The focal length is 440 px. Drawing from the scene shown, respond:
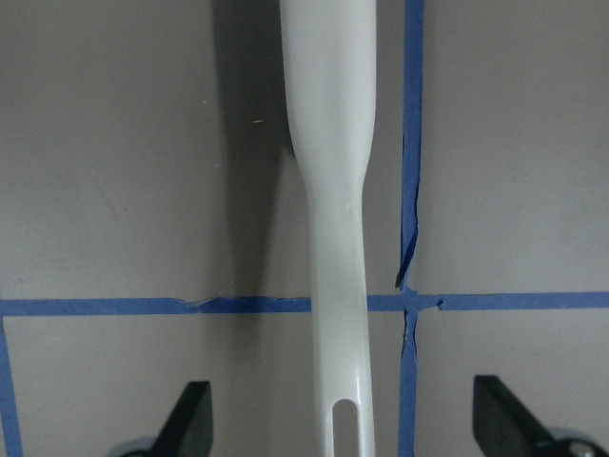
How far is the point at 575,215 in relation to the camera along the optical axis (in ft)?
0.813

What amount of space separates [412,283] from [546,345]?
92 millimetres

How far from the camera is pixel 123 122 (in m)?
0.232

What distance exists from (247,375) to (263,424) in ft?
0.110

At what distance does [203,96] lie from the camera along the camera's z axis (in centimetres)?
23.1

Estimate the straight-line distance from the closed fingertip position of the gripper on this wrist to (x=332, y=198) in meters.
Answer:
0.075

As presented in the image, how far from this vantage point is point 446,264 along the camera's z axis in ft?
0.826

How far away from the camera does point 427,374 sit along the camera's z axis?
265mm

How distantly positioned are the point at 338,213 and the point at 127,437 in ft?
0.651

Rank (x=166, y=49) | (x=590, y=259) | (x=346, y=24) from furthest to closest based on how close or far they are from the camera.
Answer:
1. (x=590, y=259)
2. (x=166, y=49)
3. (x=346, y=24)

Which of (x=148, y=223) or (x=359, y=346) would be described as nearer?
(x=359, y=346)

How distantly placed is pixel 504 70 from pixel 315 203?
132 mm

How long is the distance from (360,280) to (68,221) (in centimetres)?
16.5

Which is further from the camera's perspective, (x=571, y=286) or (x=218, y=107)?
(x=571, y=286)

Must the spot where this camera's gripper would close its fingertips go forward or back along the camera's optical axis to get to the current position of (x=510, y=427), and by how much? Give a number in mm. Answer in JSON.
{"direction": "back", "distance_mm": 42}

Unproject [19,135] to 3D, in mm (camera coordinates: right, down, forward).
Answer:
(-151, -50, 232)

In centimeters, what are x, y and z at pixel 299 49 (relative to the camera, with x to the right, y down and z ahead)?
(-0.3, -7.2, 17.7)

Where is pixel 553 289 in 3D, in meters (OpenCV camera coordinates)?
(0.144, 0.035, 0.256)

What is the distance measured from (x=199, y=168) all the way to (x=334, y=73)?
0.316 ft

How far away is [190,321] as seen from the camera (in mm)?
255

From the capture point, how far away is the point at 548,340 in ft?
0.861

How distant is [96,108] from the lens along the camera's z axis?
0.230 meters

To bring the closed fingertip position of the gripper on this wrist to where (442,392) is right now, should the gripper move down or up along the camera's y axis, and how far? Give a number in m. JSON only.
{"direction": "down", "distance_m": 0.041}

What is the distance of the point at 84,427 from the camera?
26.6 centimetres

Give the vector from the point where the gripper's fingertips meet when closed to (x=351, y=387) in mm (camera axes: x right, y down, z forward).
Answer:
(6, 5, 17)

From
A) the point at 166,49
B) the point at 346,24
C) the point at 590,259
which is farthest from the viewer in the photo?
the point at 590,259
